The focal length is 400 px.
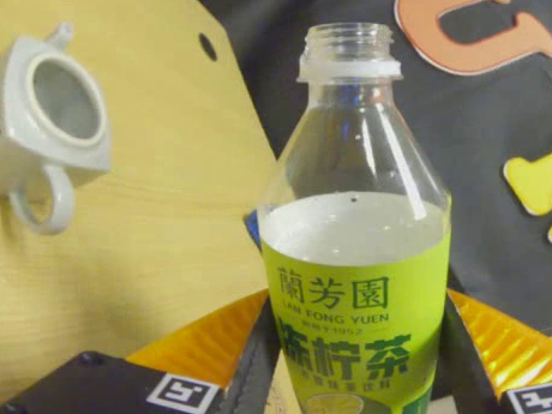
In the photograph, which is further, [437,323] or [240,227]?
[240,227]

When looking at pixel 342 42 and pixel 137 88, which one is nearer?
pixel 342 42

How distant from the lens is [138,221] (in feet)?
0.779

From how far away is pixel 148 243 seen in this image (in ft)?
0.772

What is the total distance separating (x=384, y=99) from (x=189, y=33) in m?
0.500

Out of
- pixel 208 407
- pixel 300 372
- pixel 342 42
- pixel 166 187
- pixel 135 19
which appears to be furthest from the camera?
pixel 135 19

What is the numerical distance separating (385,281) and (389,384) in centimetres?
4.7

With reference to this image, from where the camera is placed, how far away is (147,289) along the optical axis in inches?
8.33

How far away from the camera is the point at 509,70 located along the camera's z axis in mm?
585

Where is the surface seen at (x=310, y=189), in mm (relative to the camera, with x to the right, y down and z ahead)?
(9, -6, 105)

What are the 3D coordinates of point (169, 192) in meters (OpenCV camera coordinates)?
(-0.080, -0.011, 0.288)

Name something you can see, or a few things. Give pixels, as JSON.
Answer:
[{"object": "green-labelled clear plastic bottle", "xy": [354, 250]}]

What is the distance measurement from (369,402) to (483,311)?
5.2 cm

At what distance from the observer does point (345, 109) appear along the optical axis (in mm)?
104

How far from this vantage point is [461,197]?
0.603 metres

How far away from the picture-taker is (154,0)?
44.7cm

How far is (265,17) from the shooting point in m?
0.638

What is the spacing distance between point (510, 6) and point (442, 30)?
16.5 centimetres
